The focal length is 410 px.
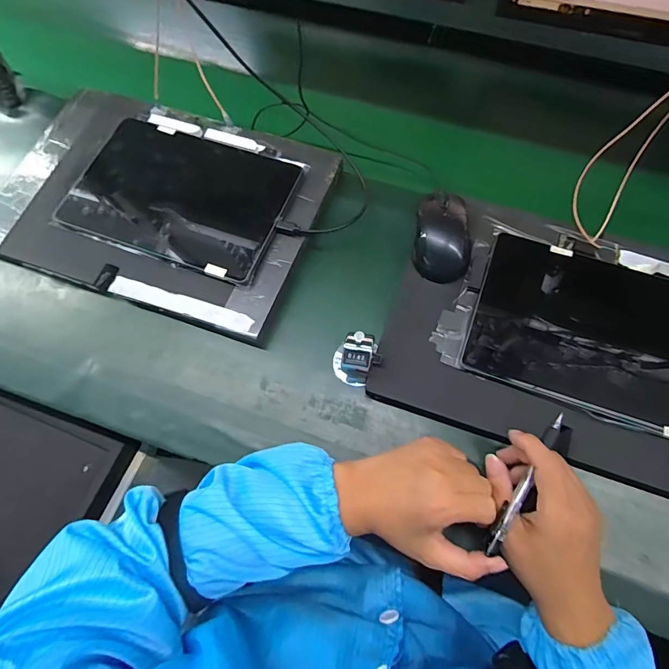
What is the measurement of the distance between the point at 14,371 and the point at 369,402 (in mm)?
387

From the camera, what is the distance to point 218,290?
1.516 ft

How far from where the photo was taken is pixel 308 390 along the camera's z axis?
0.441 meters

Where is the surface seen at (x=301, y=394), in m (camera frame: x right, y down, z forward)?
(-0.034, 0.063, 0.441)

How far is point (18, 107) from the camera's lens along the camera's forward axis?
0.601 m

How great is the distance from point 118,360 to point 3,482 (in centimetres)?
24.3

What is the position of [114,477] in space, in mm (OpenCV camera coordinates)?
(-268, 175, 526)

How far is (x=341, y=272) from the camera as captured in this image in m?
0.500

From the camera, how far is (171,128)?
0.527 metres

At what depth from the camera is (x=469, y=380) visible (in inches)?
15.91

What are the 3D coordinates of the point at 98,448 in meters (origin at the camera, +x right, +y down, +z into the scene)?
(-0.296, 0.143, 0.543)

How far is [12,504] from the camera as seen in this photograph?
1.752 feet

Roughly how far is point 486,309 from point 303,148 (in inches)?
23.47

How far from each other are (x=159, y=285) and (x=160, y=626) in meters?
0.318

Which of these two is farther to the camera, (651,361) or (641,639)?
(651,361)

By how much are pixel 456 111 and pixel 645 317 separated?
509 millimetres

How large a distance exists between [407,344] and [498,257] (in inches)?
22.95

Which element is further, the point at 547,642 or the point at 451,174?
the point at 451,174

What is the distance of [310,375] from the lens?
447mm

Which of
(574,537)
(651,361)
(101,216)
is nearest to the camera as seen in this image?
(574,537)

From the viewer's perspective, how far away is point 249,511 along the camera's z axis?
1.177 ft

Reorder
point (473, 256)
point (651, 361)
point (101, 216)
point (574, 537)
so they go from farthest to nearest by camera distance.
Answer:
point (651, 361)
point (101, 216)
point (473, 256)
point (574, 537)

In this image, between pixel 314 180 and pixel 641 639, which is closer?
pixel 641 639
